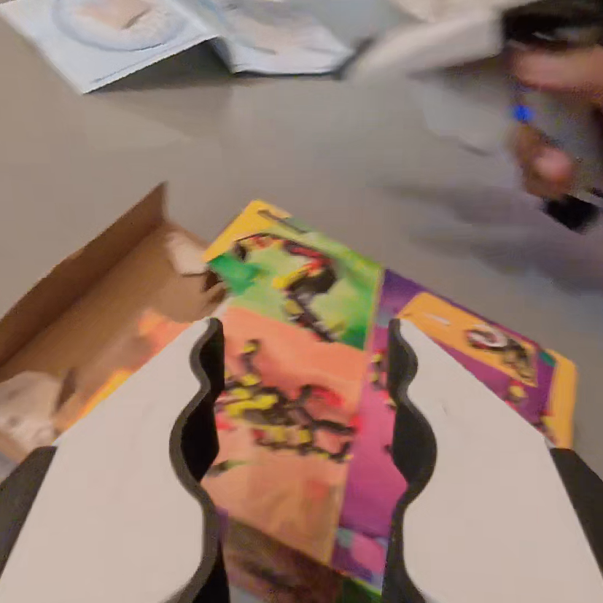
What's the range from the camera to pixel (553, 588)?
Answer: 66mm
Camera-to-lego box located at (298, 411) range?
Answer: 187mm
i need the depth for pixel (526, 170)
Answer: 322mm
What's the distance from my viewpoint to pixel (399, 378)?
Answer: 126mm
Please tell me the depth of pixel (209, 219) as seen from the camera.
Answer: 319mm
How long would a straight line from the lego box located at (298, 411) to pixel (553, 588) be?
Answer: 124mm
Estimate the distance from the camera to pixel (242, 281).
Answer: 223mm
